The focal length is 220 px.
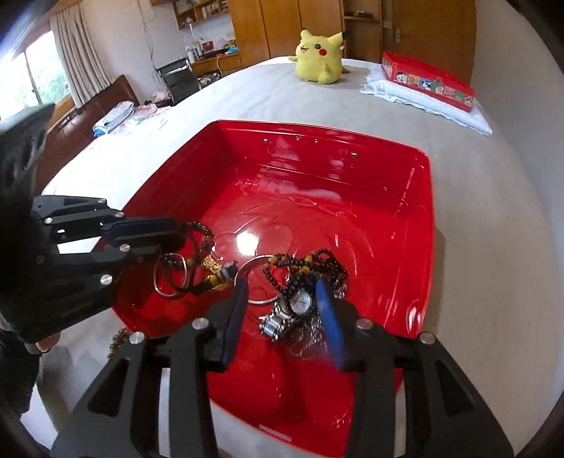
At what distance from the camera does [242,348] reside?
14.9cm

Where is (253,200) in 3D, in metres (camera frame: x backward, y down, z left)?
(-0.237, -0.034, 0.033)

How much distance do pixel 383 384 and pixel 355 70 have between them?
80.9cm

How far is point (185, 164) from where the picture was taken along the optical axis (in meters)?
0.222

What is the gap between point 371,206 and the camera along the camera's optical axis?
211 mm

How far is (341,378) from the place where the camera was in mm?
126

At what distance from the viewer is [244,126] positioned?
0.752 feet

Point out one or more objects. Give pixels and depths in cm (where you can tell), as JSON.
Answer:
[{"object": "dark bead bracelet", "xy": [206, 236]}, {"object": "silver watch", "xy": [296, 305], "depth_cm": 15.4}, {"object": "gold charm", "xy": [211, 262], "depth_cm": 19.6}, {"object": "red box", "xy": [426, 84], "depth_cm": 34.6}, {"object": "yellow Pikachu plush", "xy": [318, 60], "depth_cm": 39.8}, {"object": "ring hoop", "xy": [169, 278]}]

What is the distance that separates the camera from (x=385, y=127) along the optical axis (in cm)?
30.6

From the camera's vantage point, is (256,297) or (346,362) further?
(256,297)

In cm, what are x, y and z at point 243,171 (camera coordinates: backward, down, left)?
(-27.0, -7.7, 5.1)

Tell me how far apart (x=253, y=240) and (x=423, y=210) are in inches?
6.05

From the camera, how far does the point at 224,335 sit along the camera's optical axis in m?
0.074

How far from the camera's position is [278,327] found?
0.137 m

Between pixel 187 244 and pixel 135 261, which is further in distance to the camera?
pixel 187 244

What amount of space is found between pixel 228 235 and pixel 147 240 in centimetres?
9.7

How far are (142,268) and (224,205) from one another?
117 mm

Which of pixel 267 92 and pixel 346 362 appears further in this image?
pixel 267 92
